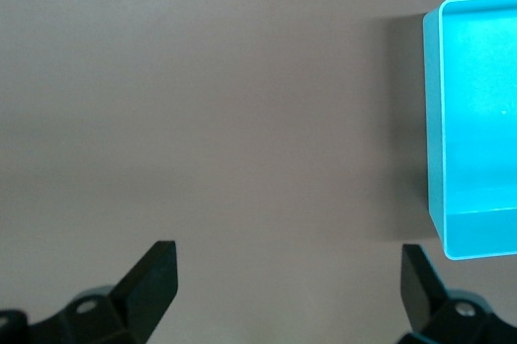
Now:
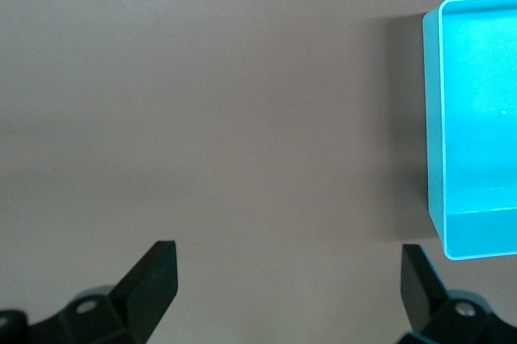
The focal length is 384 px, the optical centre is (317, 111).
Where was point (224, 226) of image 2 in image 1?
[225, 226]
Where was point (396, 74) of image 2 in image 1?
[397, 74]
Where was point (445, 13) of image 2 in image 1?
[445, 13]
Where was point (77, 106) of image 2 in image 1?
[77, 106]
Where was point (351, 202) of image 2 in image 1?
[351, 202]
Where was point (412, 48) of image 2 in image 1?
[413, 49]
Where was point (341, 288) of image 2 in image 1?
[341, 288]
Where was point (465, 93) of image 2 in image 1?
[465, 93]
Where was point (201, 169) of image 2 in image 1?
[201, 169]
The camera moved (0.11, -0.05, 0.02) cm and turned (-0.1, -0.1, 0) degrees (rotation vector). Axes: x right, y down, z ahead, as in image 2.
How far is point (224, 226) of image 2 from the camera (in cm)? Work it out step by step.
In image 1: (225, 226)
Lens distortion: small
Corrected for the turn = (225, 226) rotated by (0.1, 0.1, 0) degrees = (226, 225)
Disparity in x = 226 − 224 = 2 px, too small to triangulate
Depth by eye ≈ 57.9 cm
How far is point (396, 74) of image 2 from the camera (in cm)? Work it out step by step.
In image 1: (397, 74)
Lens distortion: small
Corrected for the turn = (397, 74) rotated by (0.1, 0.1, 0) degrees = (398, 73)
Disparity in x = 398 − 396 = 2 px, too small to triangulate
Depth by eye ≈ 53.8 cm
